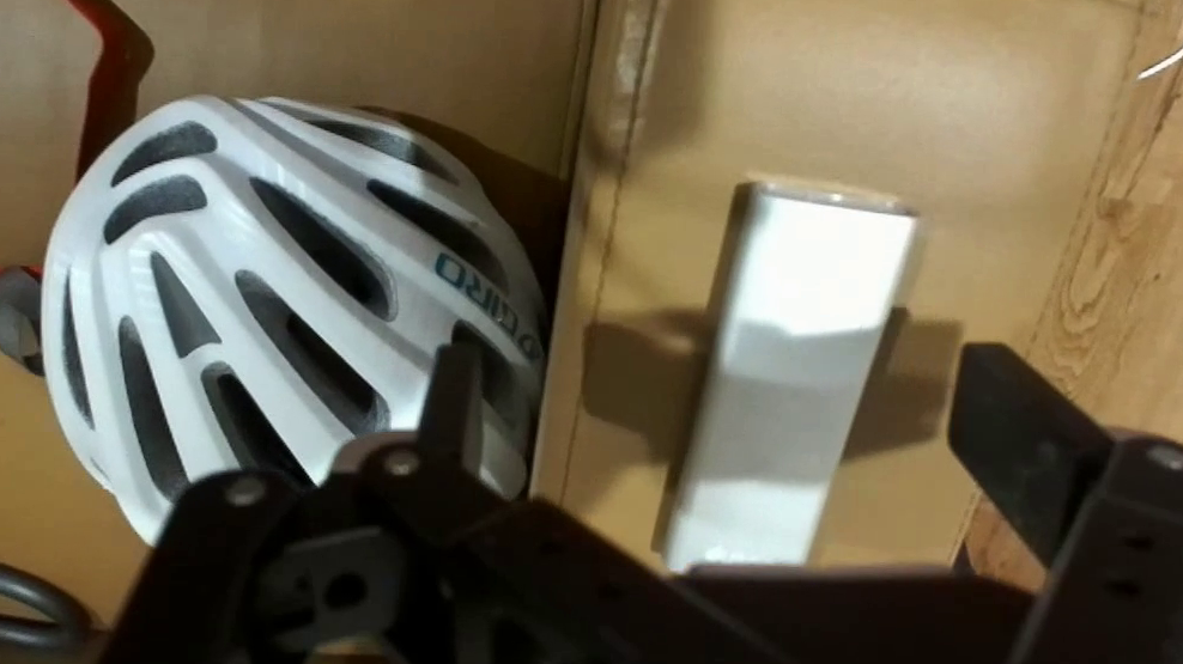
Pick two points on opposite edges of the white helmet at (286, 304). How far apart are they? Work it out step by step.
Real size ≈ 19.7 cm
Edge pixels: (41, 337), (532, 272)
Size in pixels = √((532 - 41)² + (337 - 272)²) = 495 px
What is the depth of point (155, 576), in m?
0.093
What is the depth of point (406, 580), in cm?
11.7
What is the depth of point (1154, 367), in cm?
102.0
